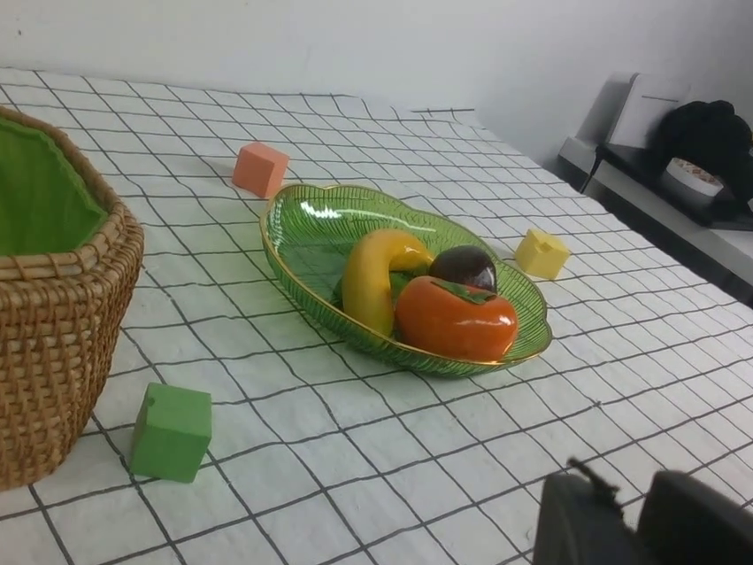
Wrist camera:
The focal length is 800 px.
(1) Could you estimate how far the plate is from the camera? Give it in centimeters. Digits only.
Solution: 70.7
(2) What width must the gripper clear to close on the orange cube at (263, 162)? Give it in centimeters. Digits only.
Solution: 4.6
(3) Now find how far the orange cube at (263, 162) is from the yellow cube at (541, 251). Give it in centimeters. Digits only.
Solution: 30.9
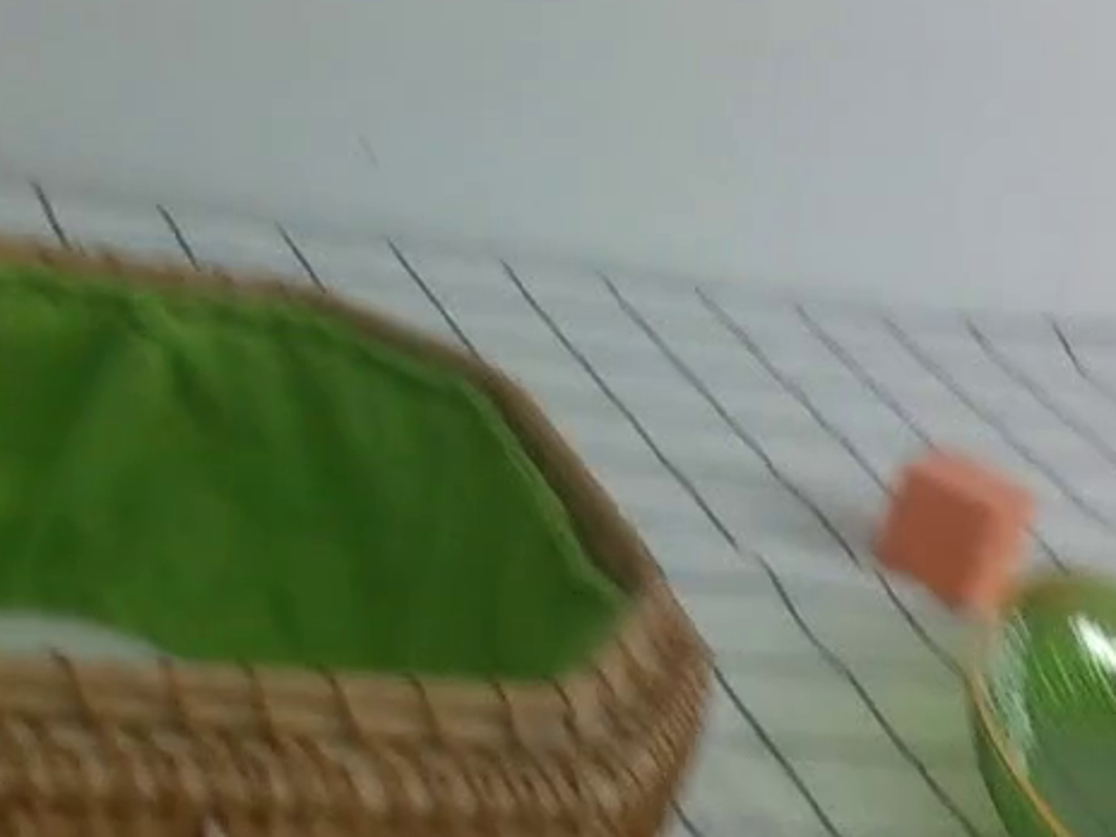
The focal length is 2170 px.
(4) Could you estimate how far the orange cube is from the camera? Give it in centimeters. Digits only.
Solution: 71.6
